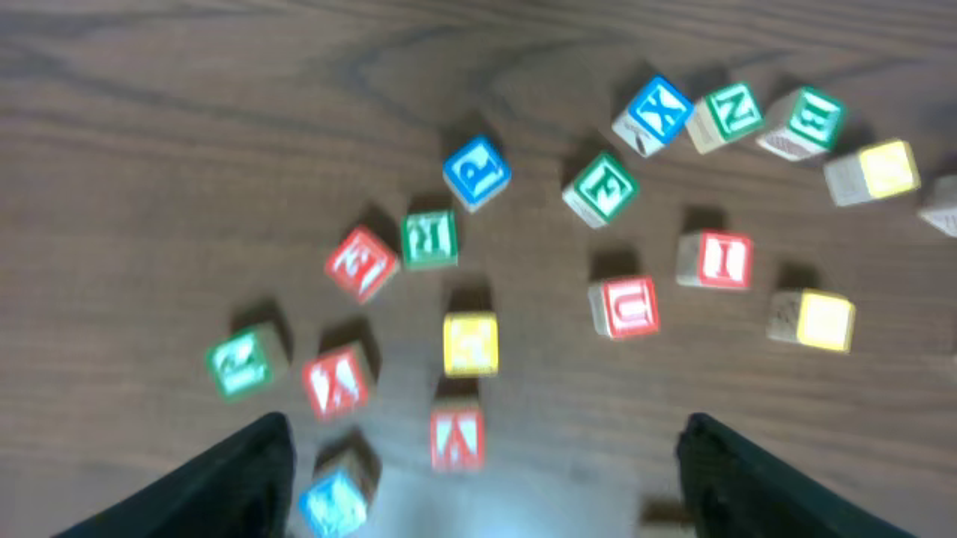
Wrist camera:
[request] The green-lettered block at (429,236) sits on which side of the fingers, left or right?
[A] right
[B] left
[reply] B
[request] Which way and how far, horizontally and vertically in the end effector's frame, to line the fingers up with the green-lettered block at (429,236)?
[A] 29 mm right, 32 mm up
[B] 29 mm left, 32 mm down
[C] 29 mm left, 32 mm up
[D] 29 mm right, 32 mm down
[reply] B
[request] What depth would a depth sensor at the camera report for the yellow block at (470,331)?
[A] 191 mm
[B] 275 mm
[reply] B
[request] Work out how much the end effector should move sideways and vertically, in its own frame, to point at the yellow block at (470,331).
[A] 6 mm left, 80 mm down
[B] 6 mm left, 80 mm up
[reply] A
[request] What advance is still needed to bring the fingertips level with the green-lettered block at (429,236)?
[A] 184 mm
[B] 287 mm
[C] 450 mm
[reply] A
